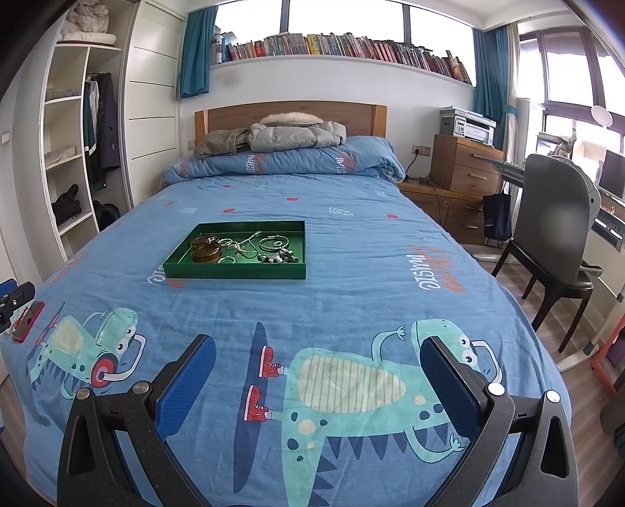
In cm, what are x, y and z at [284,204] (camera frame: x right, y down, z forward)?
(-12.5, -22.5, 85.2)

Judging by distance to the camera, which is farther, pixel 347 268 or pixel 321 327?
pixel 347 268

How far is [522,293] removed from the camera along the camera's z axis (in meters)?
1.22

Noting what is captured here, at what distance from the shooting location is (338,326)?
353 millimetres

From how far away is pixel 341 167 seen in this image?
1.36 m

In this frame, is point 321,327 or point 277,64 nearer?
point 321,327

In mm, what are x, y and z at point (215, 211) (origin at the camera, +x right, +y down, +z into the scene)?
(-366, -196, 786)

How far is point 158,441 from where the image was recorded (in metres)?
0.04

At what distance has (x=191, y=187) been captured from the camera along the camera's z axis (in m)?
1.17

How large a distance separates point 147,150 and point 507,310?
2.13 meters

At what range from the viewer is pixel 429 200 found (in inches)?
61.71

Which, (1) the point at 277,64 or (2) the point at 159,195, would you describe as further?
(1) the point at 277,64

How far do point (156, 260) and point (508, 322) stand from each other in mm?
782

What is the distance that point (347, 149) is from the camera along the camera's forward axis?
1.36 m

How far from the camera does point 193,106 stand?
154.1cm

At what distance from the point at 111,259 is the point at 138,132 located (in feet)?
4.37

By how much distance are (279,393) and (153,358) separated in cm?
20.1
